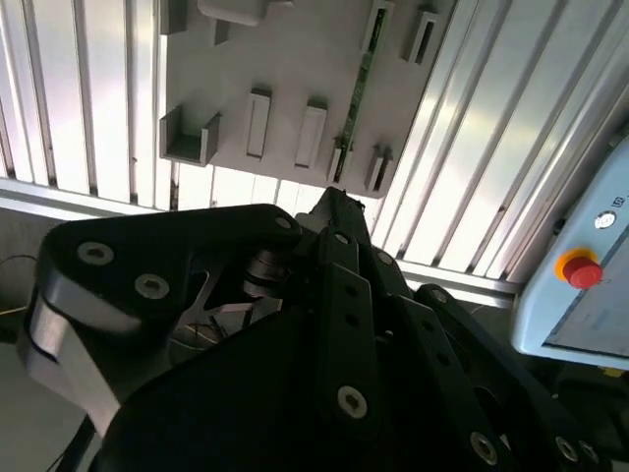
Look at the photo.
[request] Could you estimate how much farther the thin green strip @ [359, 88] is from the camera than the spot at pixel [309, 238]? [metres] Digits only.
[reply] 0.188
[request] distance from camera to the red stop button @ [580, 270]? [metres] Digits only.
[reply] 0.344
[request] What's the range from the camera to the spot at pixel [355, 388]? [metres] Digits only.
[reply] 0.069
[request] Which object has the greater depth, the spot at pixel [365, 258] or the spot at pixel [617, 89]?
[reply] spot at pixel [617, 89]
